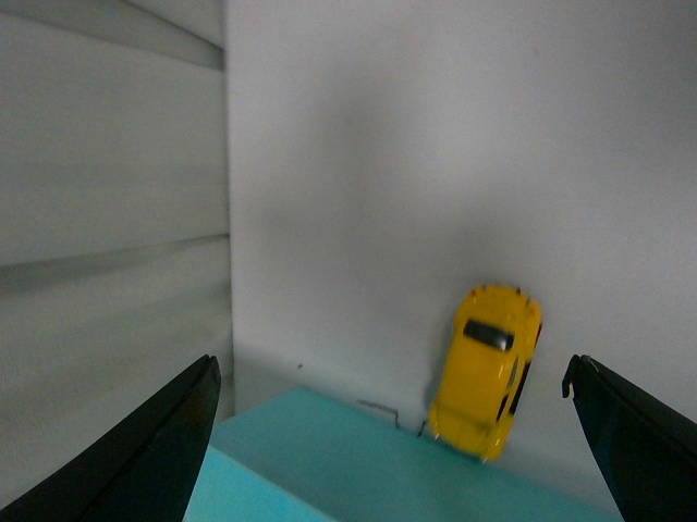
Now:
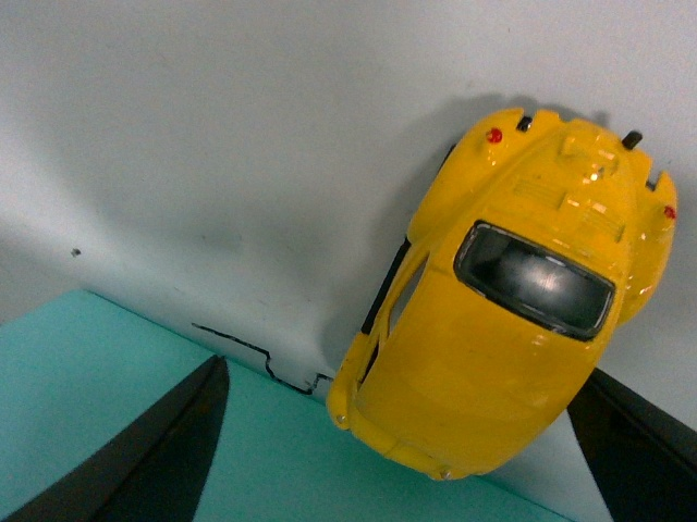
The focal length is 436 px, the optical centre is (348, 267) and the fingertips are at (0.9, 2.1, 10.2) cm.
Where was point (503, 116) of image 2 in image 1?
[477, 287]
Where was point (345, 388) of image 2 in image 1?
[435, 409]
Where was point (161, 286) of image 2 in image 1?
[342, 379]
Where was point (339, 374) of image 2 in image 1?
[432, 405]
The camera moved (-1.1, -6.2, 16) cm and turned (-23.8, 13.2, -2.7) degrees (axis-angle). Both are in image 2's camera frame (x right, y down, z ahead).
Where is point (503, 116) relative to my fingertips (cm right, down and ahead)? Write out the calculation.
Match in image 1: (477, 287)
Lens distortion: small
Without the rotation = (477, 287) rotated by (23.8, -13.2, 2.7) degrees = (380, 105)
Shift in x = 380 - 503 = -123 px
Pixels from centre = 380 - 348 = 32 px
Depth = (focal length · move right - pixels from centre · move ahead) / shift = (436 · (-1.1) - 32 · 16) / (-123) = (-479.6 - 512) / (-123) = -991.6 / (-123) = 8.1 cm
Right of the camera = (x - centre x) · depth / focal length = (503 - 348) · 8.1 / 436 = 2.9 cm
Down from the camera = (y - centre y) · depth / focal length = (116 - 267) · 8.1 / 436 = -2.8 cm
From the fingertips = (right, down, depth) - fingertips = (2.9, -2.8, 8.1) - (0.9, 2.1, 10.2) = (2.0, -4.9, -2.1) cm
Between the fingers? no
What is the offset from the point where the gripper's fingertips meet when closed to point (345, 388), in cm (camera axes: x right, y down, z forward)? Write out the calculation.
Match in image 1: (435, 409)
Lens distortion: small
Without the rotation = (435, 409) rotated by (23.8, -13.2, 2.7) degrees = (328, 223)
Shift in y = 223 - 388 = -165 px
Pixels from centre = 223 - 267 = -44 px
Depth = (focal length · move down - pixels from centre · move ahead) / shift = (436 · (-6.2) - (-44) · 16) / (-165) = (-2703.2 - (-704)) / (-165) = -1999.2 / (-165) = 12.1 cm
Right of the camera = (x - centre x) · depth / focal length = (345 - 348) · 12.1 / 436 = -0.1 cm
Down from the camera = (y - centre y) · depth / focal length = (388 - 267) · 12.1 / 436 = 3.4 cm
From the fingertips = (right, down, depth) - fingertips = (-0.1, 3.4, 12.1) - (0.9, 2.1, 10.2) = (-1.0, 1.3, 1.9) cm
Between the fingers? no
